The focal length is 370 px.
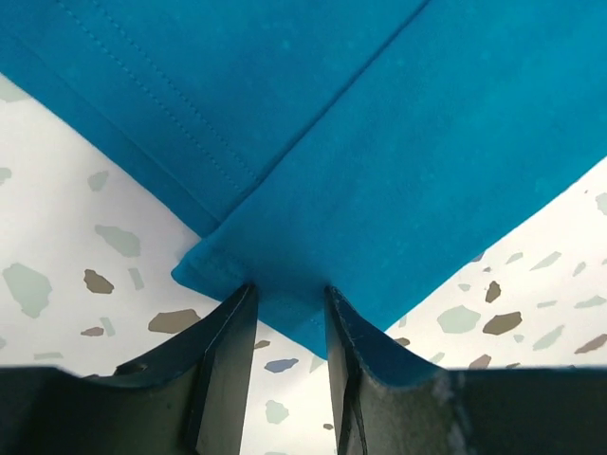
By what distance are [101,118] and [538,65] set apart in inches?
5.49

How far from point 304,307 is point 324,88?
9.0 centimetres

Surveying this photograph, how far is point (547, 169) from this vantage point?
0.14 meters

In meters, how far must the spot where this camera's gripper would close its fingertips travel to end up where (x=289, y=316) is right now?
0.02

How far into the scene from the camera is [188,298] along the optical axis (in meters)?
0.15

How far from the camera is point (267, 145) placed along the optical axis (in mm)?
122

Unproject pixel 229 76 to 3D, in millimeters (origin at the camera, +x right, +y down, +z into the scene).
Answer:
(-24, -46, 109)

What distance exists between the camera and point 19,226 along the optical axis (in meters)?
0.12

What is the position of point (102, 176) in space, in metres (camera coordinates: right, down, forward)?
(-0.066, -0.017, 0.117)

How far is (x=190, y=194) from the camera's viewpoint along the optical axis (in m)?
0.12

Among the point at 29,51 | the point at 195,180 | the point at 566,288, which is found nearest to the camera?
the point at 29,51

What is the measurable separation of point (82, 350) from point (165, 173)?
90 millimetres

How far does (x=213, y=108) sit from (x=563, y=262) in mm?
170

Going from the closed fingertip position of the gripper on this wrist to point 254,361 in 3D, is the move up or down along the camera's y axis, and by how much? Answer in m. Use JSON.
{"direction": "down", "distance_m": 0.037}

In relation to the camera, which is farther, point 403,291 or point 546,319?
point 546,319

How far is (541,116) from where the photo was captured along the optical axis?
0.13m

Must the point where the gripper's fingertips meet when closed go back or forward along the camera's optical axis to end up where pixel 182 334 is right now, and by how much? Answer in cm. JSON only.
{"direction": "back", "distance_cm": 5.6}

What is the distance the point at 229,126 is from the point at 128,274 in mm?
68

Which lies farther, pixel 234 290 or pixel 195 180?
pixel 234 290

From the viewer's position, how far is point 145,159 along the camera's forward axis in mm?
116

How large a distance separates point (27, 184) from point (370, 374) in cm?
11.8

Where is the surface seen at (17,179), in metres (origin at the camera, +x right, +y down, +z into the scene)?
(-0.090, -0.016, 0.113)

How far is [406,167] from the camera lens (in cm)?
13.3

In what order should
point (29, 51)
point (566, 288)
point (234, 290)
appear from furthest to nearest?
point (566, 288) > point (234, 290) > point (29, 51)

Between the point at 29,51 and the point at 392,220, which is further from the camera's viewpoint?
the point at 392,220

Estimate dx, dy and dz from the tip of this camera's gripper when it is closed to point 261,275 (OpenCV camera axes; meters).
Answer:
(-0.011, -0.007, -0.001)

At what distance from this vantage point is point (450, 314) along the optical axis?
0.590ft
